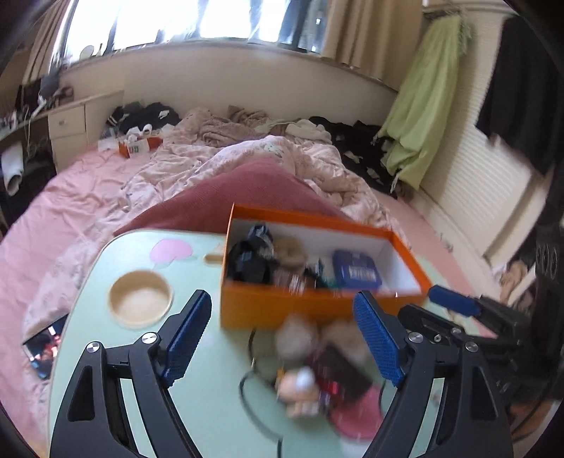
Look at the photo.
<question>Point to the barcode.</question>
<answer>The camera can't see the barcode from here.</answer>
<question>Which is nearer in depth, the surface at (196,273) or the surface at (290,102)?</question>
<answer>the surface at (196,273)</answer>
<question>Where in the image can you see the pink bed?</question>
<answer>(106,183)</answer>
<question>Locate an orange box and estimate the distance from the camera (cm).</question>
<answer>(282,307), 17.0 cm</answer>
